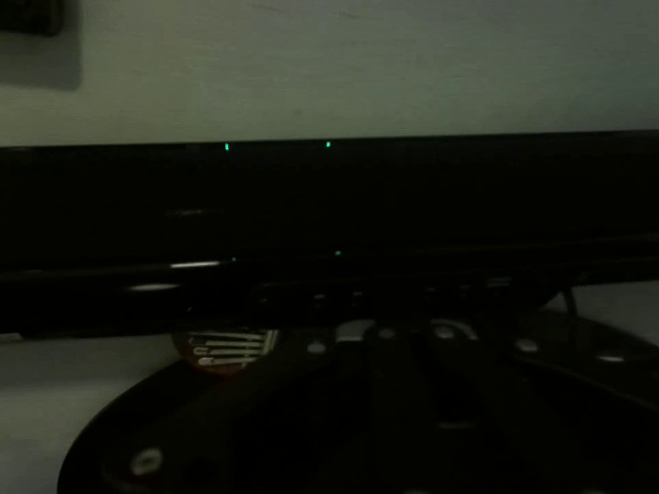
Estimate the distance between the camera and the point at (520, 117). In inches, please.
around 10.1in
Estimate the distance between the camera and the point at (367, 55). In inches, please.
around 9.1in
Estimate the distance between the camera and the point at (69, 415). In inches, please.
around 10.2in
